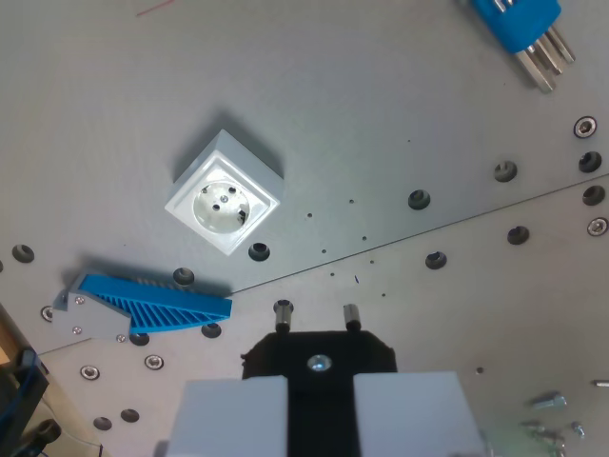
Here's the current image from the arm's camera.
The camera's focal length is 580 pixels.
Tell me the distance between the camera and the blue ribbed plastic wedge.
approximately 47.6 centimetres
If you stretched a string from the point at (562, 286) straight to the flat grey metal work plate at (381, 114), how long would it be?
approximately 23.2 centimetres
For this image, determine the depth of the point at (572, 265).
approximately 50.4 centimetres
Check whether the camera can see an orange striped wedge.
no
How much more depth does the point at (596, 375) have than the point at (496, 148)?
approximately 11.7 centimetres
Find the square white plastic wall socket. Give the pixel, then the depth in centimeters.
(225, 192), 42.7 centimetres
